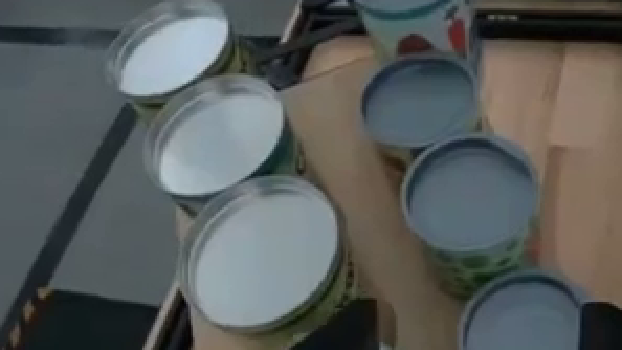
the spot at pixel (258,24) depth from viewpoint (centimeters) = 215.4
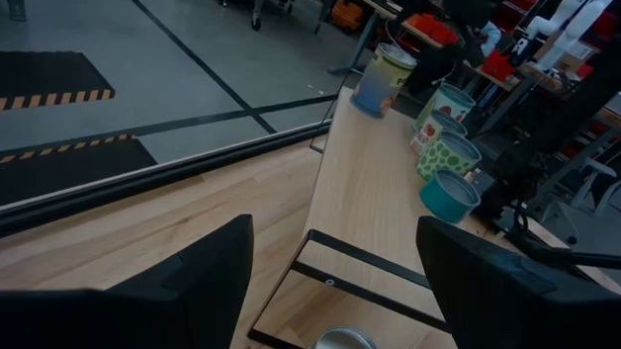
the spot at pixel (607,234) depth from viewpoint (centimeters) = 283.3
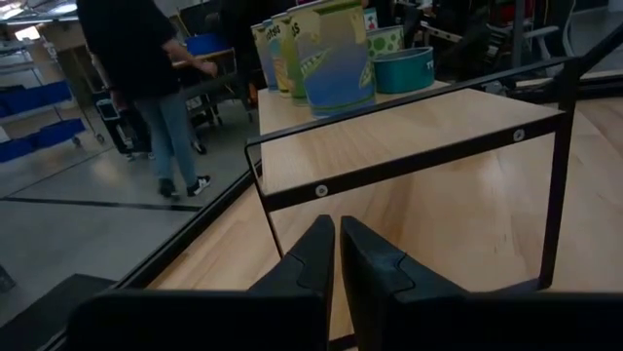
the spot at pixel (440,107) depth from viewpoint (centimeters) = 25.7
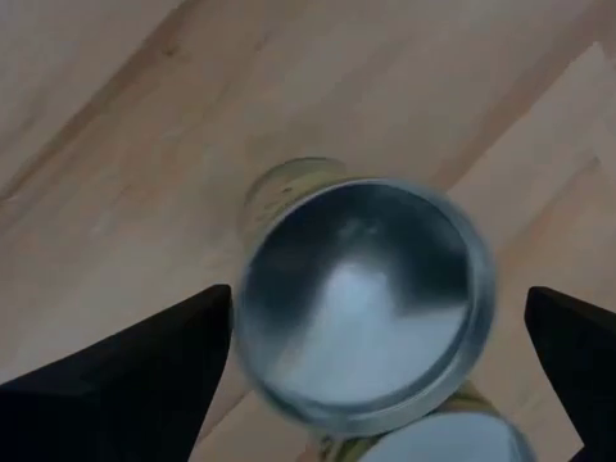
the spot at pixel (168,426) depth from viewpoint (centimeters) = 7.7
